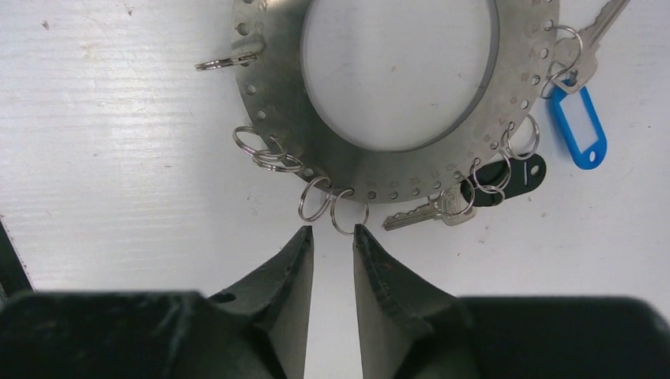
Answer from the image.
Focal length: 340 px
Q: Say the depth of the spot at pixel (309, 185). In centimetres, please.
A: Around 16.3 centimetres.
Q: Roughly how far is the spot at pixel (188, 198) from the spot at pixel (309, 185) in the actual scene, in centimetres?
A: About 5.6 centimetres.
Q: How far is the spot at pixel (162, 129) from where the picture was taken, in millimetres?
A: Approximately 143 millimetres.
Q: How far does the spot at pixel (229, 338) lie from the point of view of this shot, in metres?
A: The camera is 0.046 metres from the spot at pixel (229, 338).
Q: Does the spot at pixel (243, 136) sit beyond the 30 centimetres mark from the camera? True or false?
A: False.
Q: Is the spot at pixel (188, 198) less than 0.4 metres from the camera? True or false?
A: True.
